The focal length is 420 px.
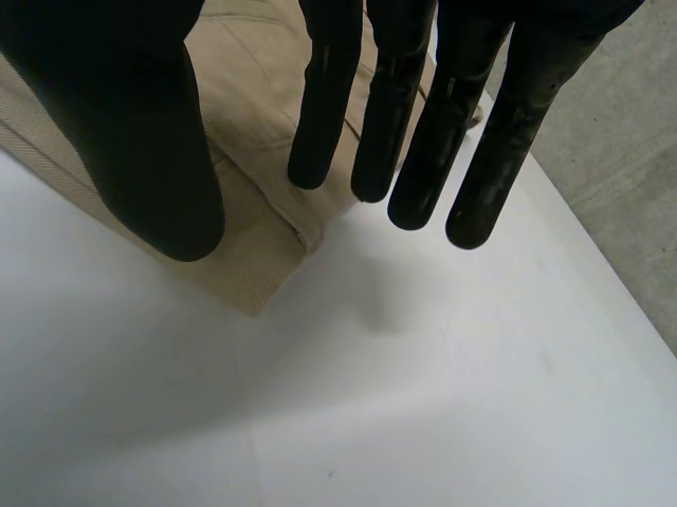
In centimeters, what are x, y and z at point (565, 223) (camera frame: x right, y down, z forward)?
(28.1, -3.3, 50.5)

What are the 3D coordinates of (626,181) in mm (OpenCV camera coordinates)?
(366, -86, 517)

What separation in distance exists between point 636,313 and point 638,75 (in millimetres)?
300

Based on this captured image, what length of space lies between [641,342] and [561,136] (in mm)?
304

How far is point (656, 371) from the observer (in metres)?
0.391

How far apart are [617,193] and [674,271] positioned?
4.46 inches

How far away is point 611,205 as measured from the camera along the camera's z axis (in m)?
0.528

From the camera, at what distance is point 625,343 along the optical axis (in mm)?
385

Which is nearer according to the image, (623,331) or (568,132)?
(623,331)

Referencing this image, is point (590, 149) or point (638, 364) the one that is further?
point (590, 149)

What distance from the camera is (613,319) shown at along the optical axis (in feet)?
1.320

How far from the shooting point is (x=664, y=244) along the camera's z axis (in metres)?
0.483

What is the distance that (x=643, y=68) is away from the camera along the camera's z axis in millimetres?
514

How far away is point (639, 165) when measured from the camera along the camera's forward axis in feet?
1.669

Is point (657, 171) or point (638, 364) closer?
point (638, 364)

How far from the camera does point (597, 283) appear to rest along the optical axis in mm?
437

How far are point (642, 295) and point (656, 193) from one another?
12.3 centimetres

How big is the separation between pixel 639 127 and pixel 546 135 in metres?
0.112

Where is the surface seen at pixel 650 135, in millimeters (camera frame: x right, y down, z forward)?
(384, -140, 503)

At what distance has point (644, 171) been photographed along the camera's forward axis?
504 millimetres

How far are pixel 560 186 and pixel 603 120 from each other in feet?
0.317
